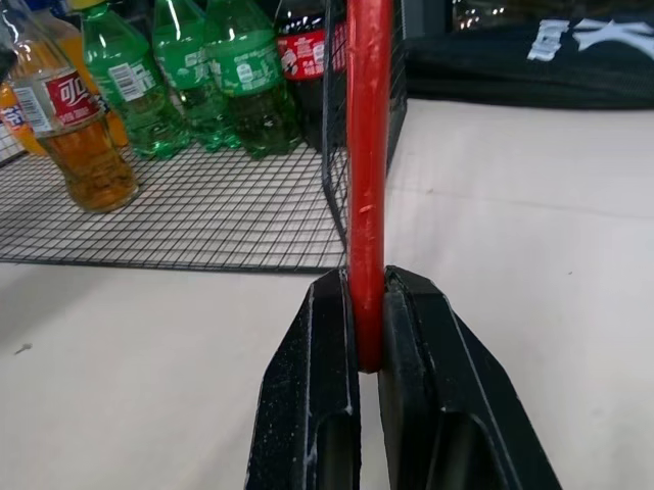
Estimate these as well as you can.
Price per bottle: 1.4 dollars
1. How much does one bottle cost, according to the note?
One bottle costs 1.4 dollars.
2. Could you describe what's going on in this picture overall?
A black two-fingered gripper is holding a glossy red rod upright over a pale surface. Behind it, several soda bottles with green, amber, orange and dark colouring stand on a black wire mesh rack. A black item with white markings lies at the upper right.
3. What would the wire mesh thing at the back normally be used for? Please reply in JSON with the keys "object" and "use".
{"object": "black wire mesh rack", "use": "holding or displaying items"}
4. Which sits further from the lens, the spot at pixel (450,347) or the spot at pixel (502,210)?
spot at pixel (502,210)
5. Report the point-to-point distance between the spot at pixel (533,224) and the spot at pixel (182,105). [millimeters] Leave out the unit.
307
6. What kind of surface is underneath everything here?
It's a plain, pale off-white surface with a few small marks on it.
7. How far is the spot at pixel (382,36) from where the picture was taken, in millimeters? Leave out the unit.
71
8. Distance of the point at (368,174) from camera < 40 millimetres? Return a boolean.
False
